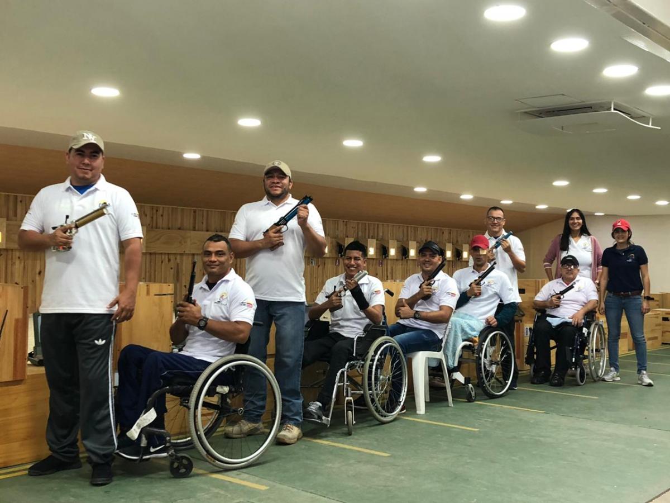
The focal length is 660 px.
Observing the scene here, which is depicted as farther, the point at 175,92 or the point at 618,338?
the point at 618,338

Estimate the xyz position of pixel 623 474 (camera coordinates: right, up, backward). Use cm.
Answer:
(139, -107, -320)

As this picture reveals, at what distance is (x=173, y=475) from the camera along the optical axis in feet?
9.89

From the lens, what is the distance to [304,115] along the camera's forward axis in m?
5.12

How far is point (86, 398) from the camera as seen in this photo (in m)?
2.90

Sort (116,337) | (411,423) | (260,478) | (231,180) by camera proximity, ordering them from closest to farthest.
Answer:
(260,478) < (116,337) < (411,423) < (231,180)

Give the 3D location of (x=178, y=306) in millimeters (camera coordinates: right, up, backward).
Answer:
(-752, -264, -3188)

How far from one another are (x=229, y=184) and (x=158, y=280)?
1.79 meters

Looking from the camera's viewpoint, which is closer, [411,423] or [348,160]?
[411,423]

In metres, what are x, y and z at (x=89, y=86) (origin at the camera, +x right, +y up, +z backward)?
(-1.59, 1.06, -4.29)

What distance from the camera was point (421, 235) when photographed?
1356 cm

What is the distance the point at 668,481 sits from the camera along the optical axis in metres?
3.10

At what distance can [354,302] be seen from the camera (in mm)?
4340

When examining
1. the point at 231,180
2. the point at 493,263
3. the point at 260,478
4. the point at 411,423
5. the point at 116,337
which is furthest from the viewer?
the point at 231,180

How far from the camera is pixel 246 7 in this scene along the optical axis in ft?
9.77

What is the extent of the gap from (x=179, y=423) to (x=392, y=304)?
7.15 feet

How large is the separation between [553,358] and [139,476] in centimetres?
564

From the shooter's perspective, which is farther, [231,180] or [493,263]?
[231,180]

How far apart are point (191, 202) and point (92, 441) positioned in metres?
6.71

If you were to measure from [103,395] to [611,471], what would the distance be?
243cm

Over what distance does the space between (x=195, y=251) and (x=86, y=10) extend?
22.1 feet

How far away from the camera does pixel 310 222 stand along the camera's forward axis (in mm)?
3730

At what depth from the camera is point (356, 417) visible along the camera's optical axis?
4.33 meters
